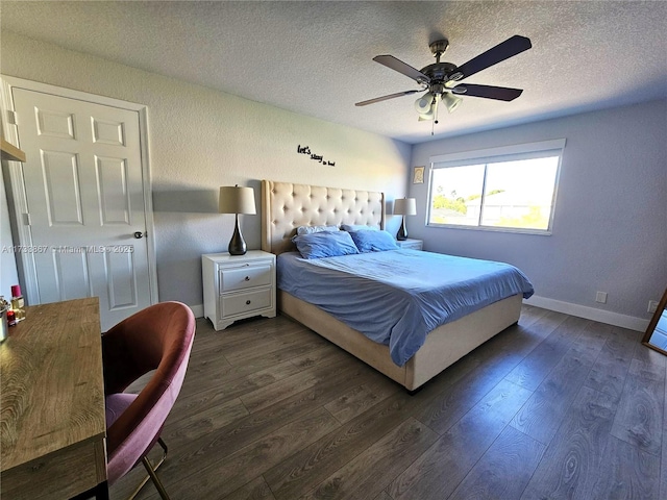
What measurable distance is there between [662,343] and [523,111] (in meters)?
2.68

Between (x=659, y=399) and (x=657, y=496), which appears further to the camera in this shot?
(x=659, y=399)

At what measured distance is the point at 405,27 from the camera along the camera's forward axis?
5.86ft

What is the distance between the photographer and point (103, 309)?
246 cm

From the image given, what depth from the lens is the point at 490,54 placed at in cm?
154

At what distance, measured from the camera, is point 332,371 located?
81.7 inches

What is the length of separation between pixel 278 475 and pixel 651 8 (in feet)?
10.5

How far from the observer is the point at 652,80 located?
7.59 ft

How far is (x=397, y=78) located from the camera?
243cm

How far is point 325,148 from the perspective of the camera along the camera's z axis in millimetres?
3709

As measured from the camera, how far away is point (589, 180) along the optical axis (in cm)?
312

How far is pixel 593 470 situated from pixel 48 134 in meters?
4.13

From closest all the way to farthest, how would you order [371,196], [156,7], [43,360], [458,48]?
1. [43,360]
2. [156,7]
3. [458,48]
4. [371,196]

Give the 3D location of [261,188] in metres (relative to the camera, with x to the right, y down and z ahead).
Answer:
(-0.87, -0.74, 3.22)

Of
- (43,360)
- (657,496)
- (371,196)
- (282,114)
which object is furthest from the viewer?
(371,196)

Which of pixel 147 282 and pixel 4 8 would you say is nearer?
pixel 4 8

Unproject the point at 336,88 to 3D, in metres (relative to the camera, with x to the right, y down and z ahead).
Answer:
(0.03, -1.61, 2.67)

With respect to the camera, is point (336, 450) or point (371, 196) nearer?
point (336, 450)

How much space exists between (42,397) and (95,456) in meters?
0.24

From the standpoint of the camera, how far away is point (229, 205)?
266 centimetres

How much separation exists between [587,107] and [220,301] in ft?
14.5

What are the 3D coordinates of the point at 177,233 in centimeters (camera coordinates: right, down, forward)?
(-160, -17, 277)

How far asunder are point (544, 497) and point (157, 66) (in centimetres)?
386
